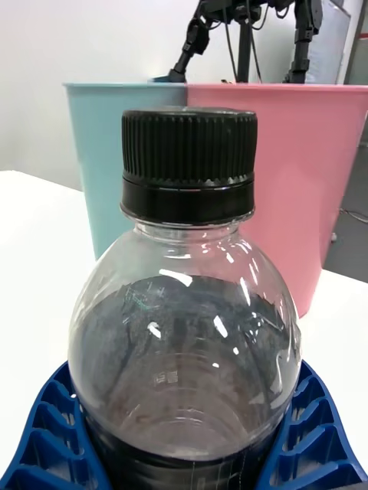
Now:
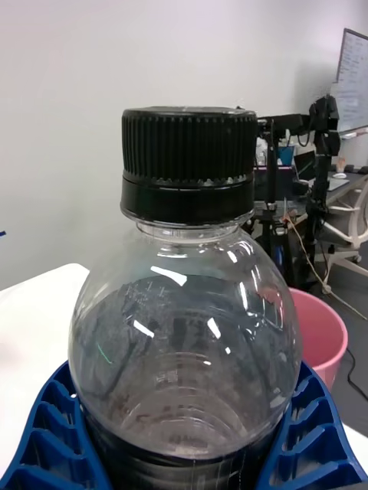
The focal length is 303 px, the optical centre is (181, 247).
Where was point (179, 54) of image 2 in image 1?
out of view
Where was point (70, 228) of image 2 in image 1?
[11, 158]
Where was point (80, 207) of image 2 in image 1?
[22, 134]
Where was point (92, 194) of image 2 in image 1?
[37, 120]
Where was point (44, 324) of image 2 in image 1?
out of view
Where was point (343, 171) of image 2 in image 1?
hidden
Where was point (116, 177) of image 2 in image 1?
[65, 104]
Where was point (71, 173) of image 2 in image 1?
[10, 90]
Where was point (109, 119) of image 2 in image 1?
[55, 30]
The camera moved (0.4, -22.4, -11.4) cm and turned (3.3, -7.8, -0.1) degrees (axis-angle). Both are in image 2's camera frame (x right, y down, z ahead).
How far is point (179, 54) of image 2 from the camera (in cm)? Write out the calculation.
In image 1: out of view, so can't triangulate
Depth ≈ 173.4 cm
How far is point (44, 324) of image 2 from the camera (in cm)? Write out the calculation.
In image 1: out of view, so can't triangulate
Depth ≈ 74.2 cm
